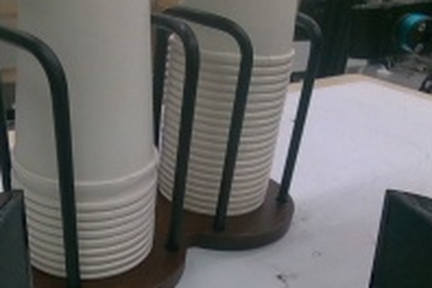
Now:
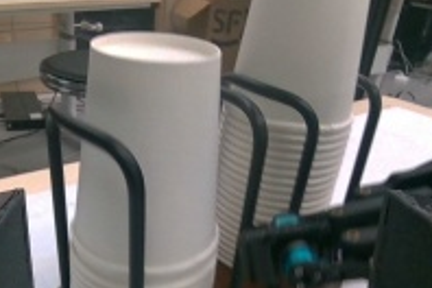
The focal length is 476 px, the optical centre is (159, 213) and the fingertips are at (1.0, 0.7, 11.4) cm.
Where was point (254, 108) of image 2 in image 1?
[188, 30]
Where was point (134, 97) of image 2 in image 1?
[60, 3]
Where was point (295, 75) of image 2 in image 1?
[233, 7]
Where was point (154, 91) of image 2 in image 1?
out of view
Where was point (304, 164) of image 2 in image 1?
[240, 94]
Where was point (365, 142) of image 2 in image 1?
[308, 78]
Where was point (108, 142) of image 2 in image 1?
[32, 43]
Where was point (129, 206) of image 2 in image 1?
[53, 110]
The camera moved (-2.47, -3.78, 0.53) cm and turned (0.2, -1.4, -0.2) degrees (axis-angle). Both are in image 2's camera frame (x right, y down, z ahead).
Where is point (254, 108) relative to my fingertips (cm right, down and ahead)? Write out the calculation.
Same point in image 1: (188, 30)
Lens distortion: small
Corrected for the turn = (188, 30) rotated by (-0.2, 1.4, 0.2) degrees = (200, 32)
Parallax in y = 32 - 108 = -76 px
Pixels from centre = 32 - 213 = -181 px
Depth = (focal length * move down - pixels from centre * move ahead) / parallax = (476 * (-3.78) - (-181) * 0.53) / (-76) = (-1799.28 - (-95.93)) / (-76) = -1703.35 / (-76) = 22.4 cm
Right of the camera = (x - centre x) * depth / focal length = (254 - 159) * 22.4 / 476 = 4.5 cm
Down from the camera = (y - centre y) * depth / focal length = (108 - 213) * 22.4 / 476 = -4.9 cm
Offset = (right, down, depth) - fingertips = (4.5, -4.9, 22.4) - (1.0, 0.7, 11.4) = (3.5, -5.6, 11.0) cm
Would the fingertips close on that exact spot? no
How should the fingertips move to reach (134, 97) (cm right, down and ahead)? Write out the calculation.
Same point in image 1: (60, 3)
Lens distortion: small
Corrected for the turn = (60, 3) rotated by (-0.2, 1.4, 0.2) degrees = (73, 6)
Parallax in y = 6 - 97 = -91 px
Pixels from centre = 6 - 213 = -207 px
Depth = (focal length * move down - pixels from centre * move ahead) / parallax = (476 * (-3.78) - (-207) * 0.53) / (-91) = (-1799.28 - (-109.71)) / (-91) = -1689.57 / (-91) = 18.6 cm
Right of the camera = (x - centre x) * depth / focal length = (134 - 159) * 18.6 / 476 = -1.0 cm
Down from the camera = (y - centre y) * depth / focal length = (97 - 213) * 18.6 / 476 = -4.5 cm
Offset = (right, down, depth) - fingertips = (-1.0, -4.5, 18.6) - (1.0, 0.7, 11.4) = (-2.0, -5.2, 7.2) cm
Would the fingertips close on that exact spot? no
